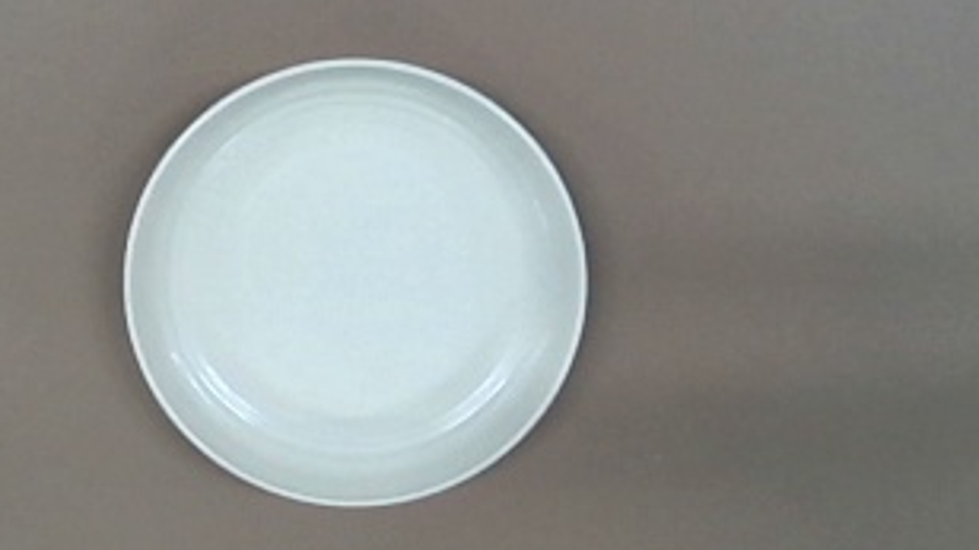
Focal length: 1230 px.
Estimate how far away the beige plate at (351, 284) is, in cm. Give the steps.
Actual size ≈ 20.0 cm
Opposite edges: (122, 284), (586, 284)
Size in the image = 586 − 122 = 464 px
Depth = focal length × actual size / size in the image = 1230 × 20.0 / 464 = 53.0 cm
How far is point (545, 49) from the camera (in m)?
0.534
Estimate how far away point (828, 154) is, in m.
0.543
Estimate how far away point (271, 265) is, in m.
0.546
